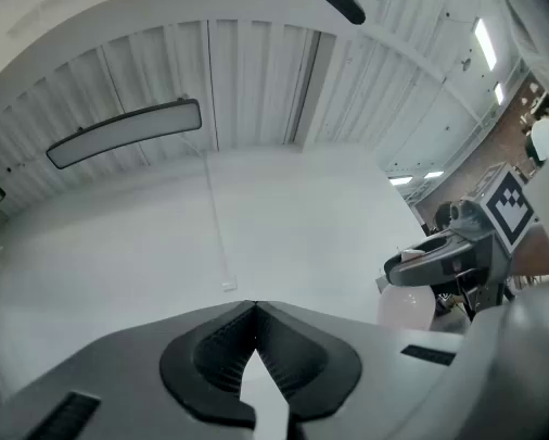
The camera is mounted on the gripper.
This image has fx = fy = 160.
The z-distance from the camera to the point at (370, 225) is 4.5 feet.
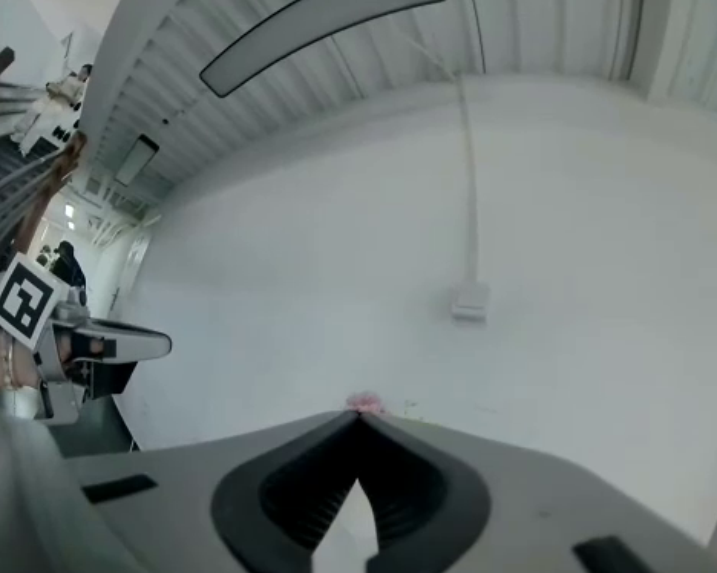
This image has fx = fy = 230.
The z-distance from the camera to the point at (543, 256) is 1.8 feet.
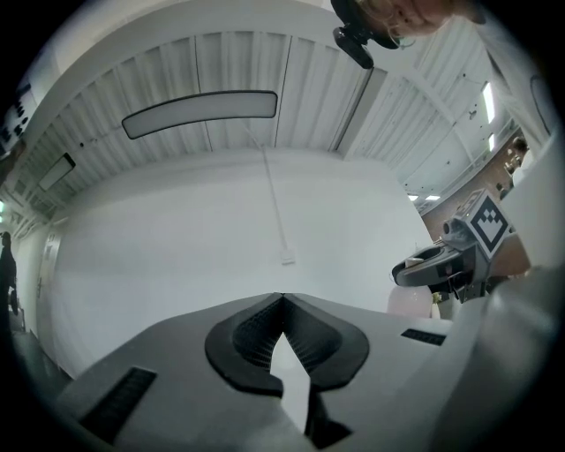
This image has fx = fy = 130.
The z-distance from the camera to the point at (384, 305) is 2.6 feet.
